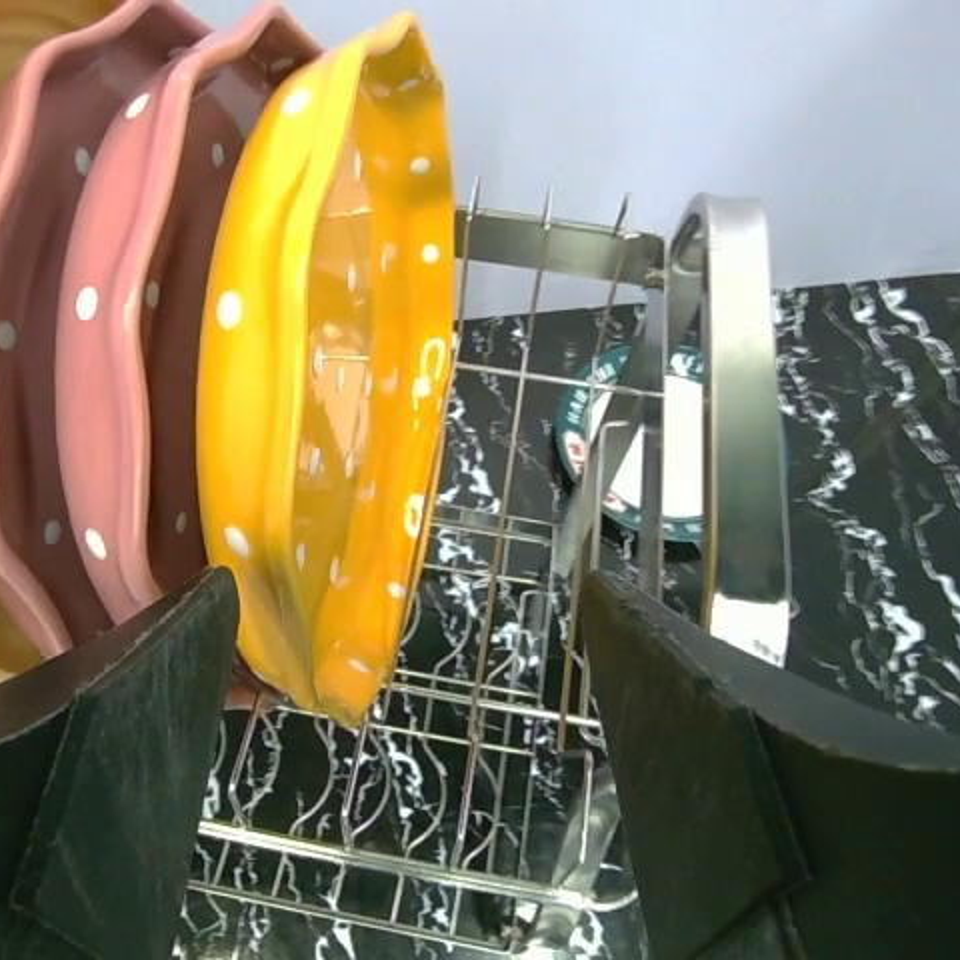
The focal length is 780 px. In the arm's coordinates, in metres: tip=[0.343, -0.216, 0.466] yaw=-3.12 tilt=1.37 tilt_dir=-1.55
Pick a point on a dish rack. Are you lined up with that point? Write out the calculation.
Dish rack: pixel (725, 401)
Spot straight below the gripper: (403, 826)
Error right in the picture: about 0.087 m
Error up in the picture: about 0.074 m
Picture right, in the arm's axes = (cos(yaw), sin(yaw)) = (cos(-3.12), sin(-3.12)) = (-1.000, -0.022)
Picture up, in the arm's axes = (-sin(yaw), cos(yaw)) = (0.022, -1.000)
Move = error right * picture right + error up * picture up = 0.087 * (-1.000, -0.022) + 0.074 * (0.022, -1.000) = (-0.085, -0.076) m
New position = tip + move = (0.343, -0.216) + (-0.085, -0.076) = (0.258, -0.292) m
Length of the move = sqrt((-0.085)^2 + (-0.076)^2) = 0.114 m
Lined up (within 0.02 m)? 0.114 >= 0.02, so no
